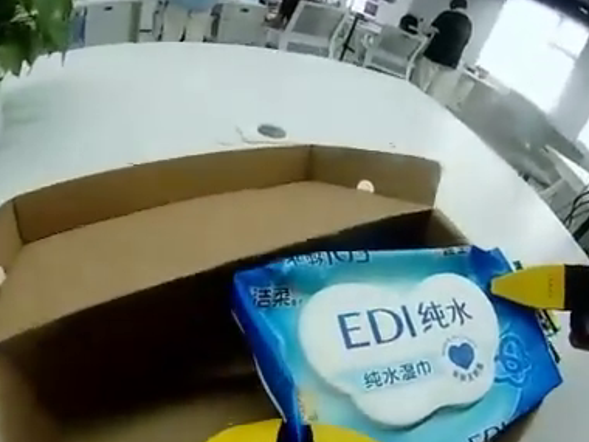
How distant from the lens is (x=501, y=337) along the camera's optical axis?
0.14 meters

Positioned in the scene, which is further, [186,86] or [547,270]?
[186,86]

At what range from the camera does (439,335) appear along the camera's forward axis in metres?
0.14

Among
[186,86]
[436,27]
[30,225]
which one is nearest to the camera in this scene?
[30,225]

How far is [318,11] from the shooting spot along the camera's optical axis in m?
2.11

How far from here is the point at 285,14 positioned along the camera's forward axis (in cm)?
217.0

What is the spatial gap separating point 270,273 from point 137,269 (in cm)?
6.4

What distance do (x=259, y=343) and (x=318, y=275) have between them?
43 mm

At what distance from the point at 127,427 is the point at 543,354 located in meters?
0.25

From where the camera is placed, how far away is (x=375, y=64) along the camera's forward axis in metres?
2.78

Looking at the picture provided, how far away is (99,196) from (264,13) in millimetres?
2872

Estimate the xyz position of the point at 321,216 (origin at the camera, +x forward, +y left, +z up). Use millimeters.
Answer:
(209, -17, 3)

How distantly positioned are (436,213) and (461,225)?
0.22 m

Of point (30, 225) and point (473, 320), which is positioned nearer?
point (473, 320)

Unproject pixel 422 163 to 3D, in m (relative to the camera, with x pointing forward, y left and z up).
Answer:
(0.250, -0.103, 0.049)

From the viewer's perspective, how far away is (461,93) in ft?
12.36

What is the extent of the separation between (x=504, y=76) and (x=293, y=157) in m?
4.82

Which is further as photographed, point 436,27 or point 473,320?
point 436,27

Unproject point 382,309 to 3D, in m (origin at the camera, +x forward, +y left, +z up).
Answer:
(0.144, -0.041, -0.040)

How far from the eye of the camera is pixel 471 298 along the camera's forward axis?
155 millimetres

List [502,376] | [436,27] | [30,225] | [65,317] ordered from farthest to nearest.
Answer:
[436,27], [30,225], [502,376], [65,317]

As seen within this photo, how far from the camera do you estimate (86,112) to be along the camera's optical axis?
399mm

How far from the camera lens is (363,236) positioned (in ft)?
0.65
